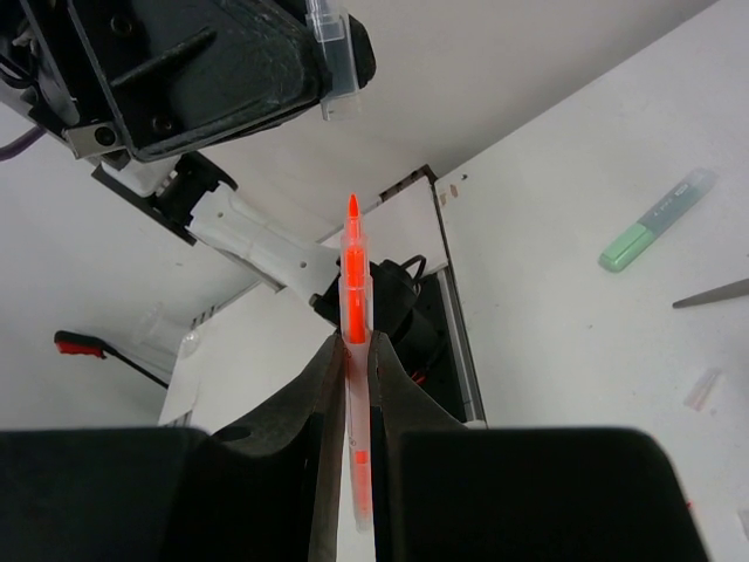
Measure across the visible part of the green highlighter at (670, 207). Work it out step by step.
Actual span ≈ 12.3 cm
Endpoints: (604, 267), (711, 171)
Span in pixels = √((711 - 604)² + (267 - 171)²) = 144 px
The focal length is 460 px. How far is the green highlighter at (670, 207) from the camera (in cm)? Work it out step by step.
Depth = focal length · actual span / span in pixels = 460 · 12.3 / 144 = 39.3 cm
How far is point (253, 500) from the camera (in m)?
0.04
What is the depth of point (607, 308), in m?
0.41
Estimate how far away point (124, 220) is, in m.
0.78
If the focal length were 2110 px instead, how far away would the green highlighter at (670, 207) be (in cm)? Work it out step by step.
Depth = focal length · actual span / span in pixels = 2110 · 12.3 / 144 = 180.2 cm
